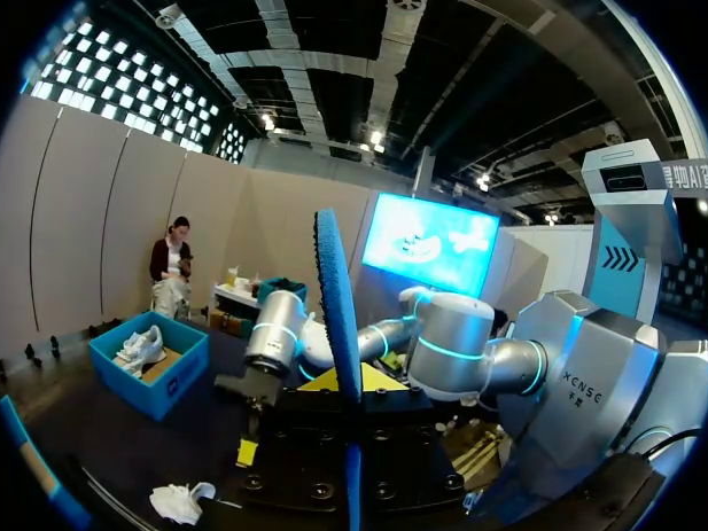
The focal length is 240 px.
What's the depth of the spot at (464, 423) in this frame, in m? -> 1.756 m
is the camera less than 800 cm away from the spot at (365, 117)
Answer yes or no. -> Yes
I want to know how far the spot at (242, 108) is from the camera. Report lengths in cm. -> 501.3 cm
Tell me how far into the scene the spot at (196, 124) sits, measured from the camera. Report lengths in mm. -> 4241 mm
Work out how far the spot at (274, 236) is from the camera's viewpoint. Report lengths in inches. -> 98.4 in
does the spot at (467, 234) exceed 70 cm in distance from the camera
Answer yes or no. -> Yes
